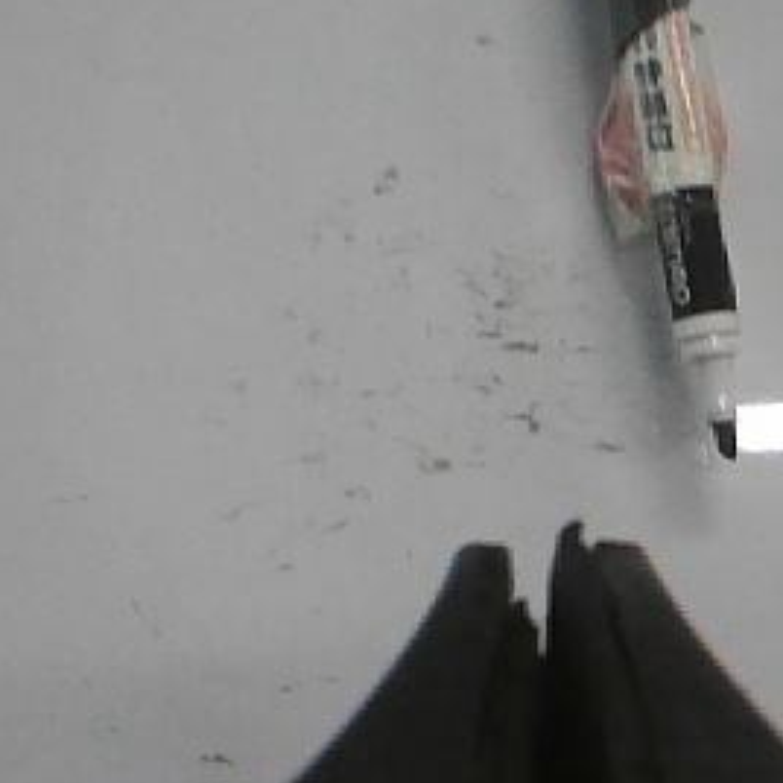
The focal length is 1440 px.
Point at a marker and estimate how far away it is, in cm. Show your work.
Location: (661, 124)
Edges: (600, 150), (722, 141)
Apparent size = √((722 − 600)² + (150 − 141)²) = 122 px
Real size ≈ 2.8 cm
Depth = focal length × real size ÷ apparent size = 1440 × 2.8 ÷ 122 = 33.0 cm
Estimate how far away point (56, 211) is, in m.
0.342
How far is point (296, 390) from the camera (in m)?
0.334
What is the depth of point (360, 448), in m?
0.332
